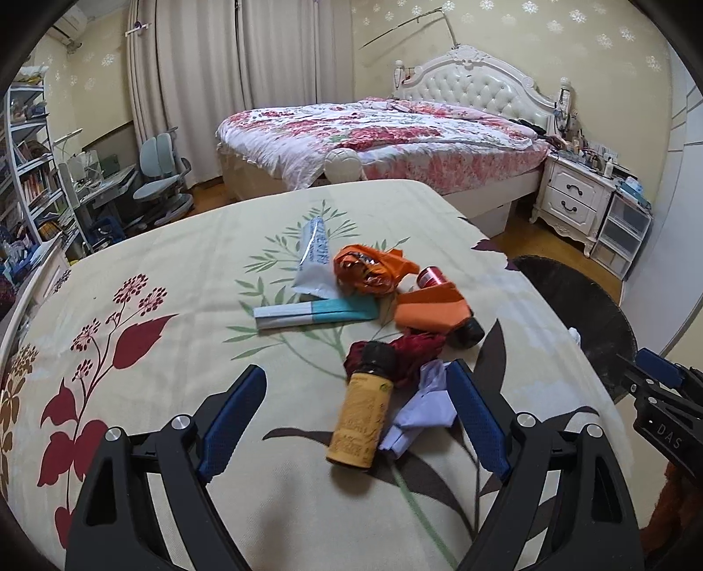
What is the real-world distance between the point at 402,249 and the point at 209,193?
263.7cm

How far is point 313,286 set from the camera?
0.714 ft

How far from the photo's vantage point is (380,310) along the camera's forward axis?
8.41 inches

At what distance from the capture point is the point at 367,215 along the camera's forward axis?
33.4cm

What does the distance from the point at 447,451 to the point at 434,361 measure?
56mm

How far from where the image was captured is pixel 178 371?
171mm

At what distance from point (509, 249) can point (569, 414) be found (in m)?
1.489

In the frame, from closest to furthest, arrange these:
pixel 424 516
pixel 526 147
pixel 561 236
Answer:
pixel 424 516 < pixel 526 147 < pixel 561 236

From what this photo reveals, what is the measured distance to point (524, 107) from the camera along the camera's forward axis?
1426mm

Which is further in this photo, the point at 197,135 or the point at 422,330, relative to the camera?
the point at 197,135

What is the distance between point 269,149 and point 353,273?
83.9 centimetres

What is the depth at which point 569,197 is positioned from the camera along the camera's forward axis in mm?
1269

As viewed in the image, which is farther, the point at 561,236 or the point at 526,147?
the point at 561,236

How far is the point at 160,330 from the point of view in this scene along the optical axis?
0.201 m

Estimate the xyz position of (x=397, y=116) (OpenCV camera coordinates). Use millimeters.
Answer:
(229, -932, 1165)

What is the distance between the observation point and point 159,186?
1.646 metres

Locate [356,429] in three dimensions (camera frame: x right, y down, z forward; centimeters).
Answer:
(0.2, 6.6, 12.1)
